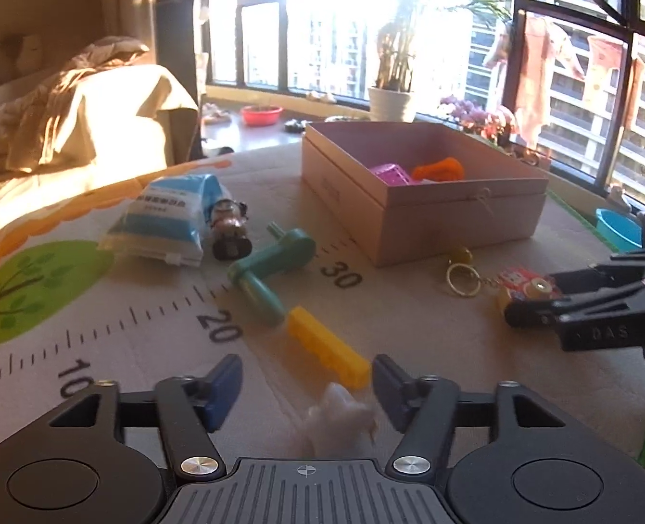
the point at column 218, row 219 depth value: 1.0 feet
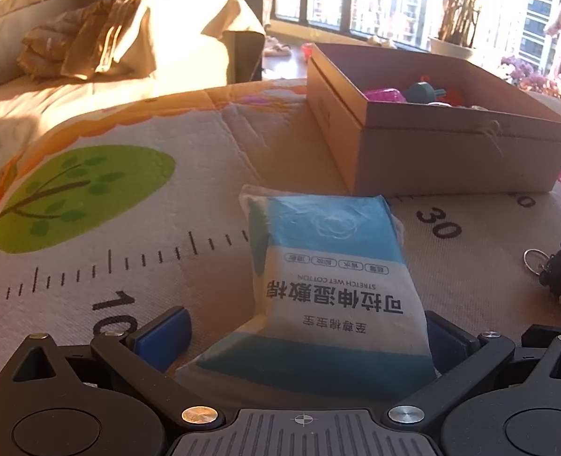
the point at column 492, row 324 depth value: 0.5 feet
